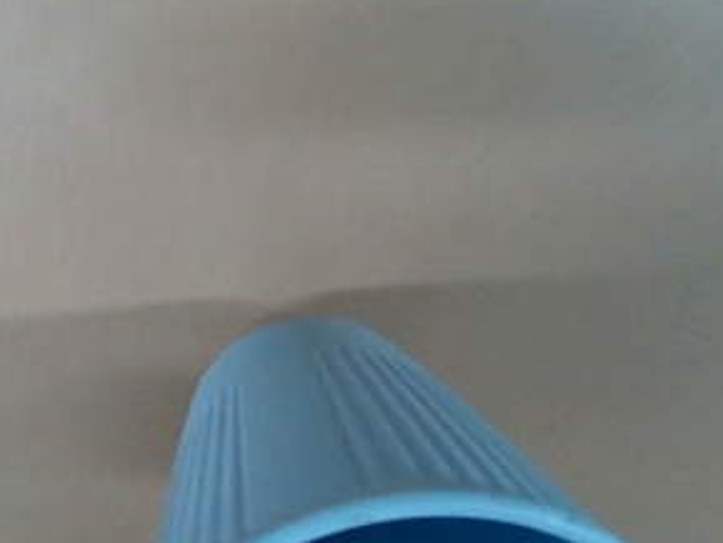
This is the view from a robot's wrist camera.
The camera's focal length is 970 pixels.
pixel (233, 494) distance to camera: 142 millimetres
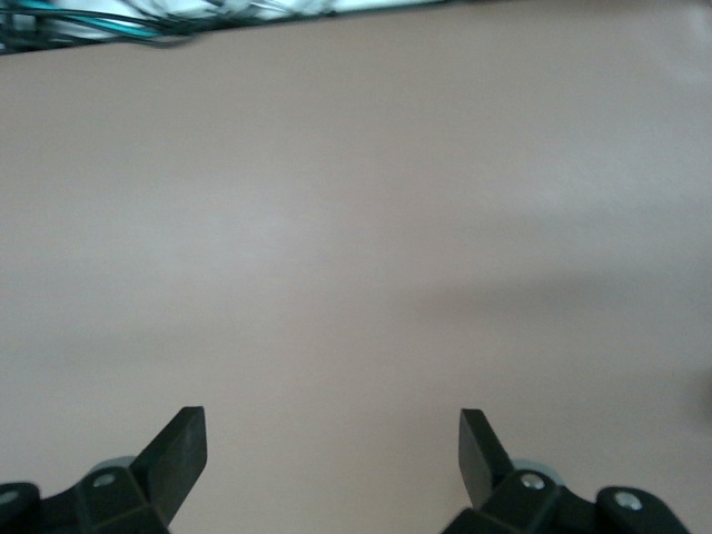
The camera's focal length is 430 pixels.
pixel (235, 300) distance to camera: 519 millimetres
